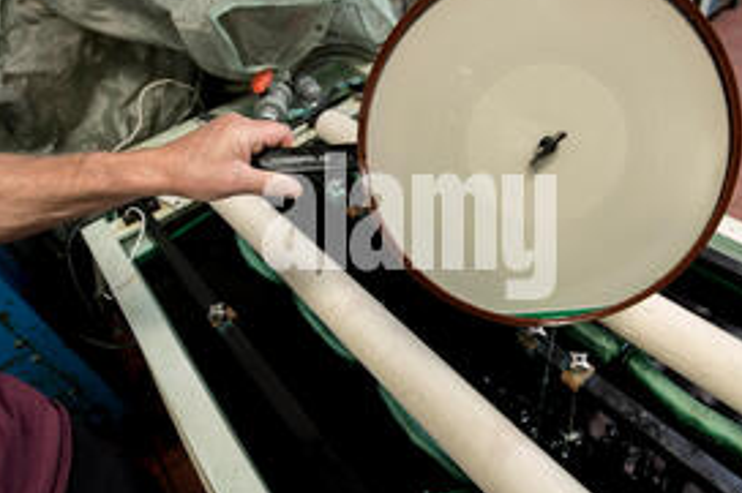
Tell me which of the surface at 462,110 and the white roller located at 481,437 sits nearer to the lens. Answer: the surface at 462,110
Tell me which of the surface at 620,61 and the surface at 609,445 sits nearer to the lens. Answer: the surface at 620,61
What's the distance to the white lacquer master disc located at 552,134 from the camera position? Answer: roughly 52.4 cm
